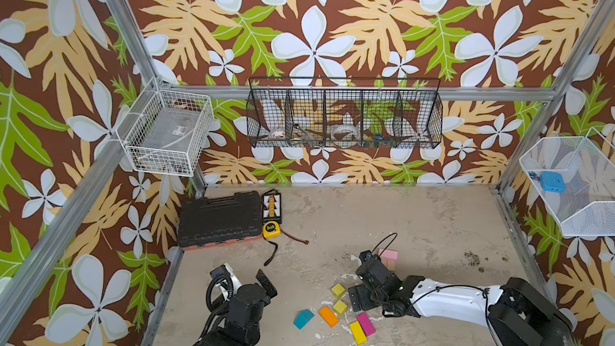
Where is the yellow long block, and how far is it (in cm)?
(358, 333), 86.6 cm
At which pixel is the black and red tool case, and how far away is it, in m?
(202, 221), 1.065 m
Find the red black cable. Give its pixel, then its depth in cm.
(306, 241), 106.6 cm
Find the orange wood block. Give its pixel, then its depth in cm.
(324, 311), 90.2 cm
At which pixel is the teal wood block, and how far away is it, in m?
(304, 317), 0.881 m
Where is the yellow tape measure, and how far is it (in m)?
(271, 229), 1.066 m
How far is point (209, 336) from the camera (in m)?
0.610
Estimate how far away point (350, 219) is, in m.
1.127
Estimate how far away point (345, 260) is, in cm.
102.2
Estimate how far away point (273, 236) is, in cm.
106.8
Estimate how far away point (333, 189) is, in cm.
122.1
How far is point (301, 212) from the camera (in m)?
1.150
